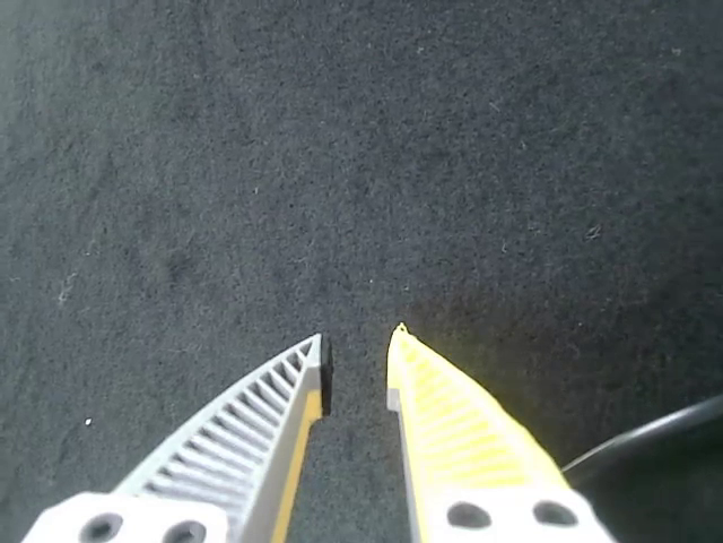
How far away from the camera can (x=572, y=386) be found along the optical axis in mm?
139

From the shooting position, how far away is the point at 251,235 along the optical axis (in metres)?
0.186

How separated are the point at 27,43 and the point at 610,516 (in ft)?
1.026

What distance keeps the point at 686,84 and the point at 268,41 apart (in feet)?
0.473

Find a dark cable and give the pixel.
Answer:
(661, 430)

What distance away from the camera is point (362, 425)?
15.7cm

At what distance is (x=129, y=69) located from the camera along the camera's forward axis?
0.744 ft

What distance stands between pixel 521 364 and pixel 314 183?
91mm

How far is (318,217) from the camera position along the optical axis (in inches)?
6.99

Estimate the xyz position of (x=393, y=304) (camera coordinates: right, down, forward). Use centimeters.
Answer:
(1.4, 1.2, 16.1)

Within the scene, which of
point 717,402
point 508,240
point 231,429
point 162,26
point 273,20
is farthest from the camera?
point 162,26

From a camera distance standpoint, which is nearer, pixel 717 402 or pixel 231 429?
pixel 231 429

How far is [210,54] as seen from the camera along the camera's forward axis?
0.212 meters

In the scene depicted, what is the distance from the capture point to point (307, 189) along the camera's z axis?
182mm

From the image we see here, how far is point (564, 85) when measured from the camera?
0.158m

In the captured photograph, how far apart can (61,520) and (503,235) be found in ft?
0.418

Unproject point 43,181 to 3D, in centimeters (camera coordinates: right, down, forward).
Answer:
(-13.7, -3.8, 23.0)

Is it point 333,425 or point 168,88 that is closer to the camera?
point 333,425
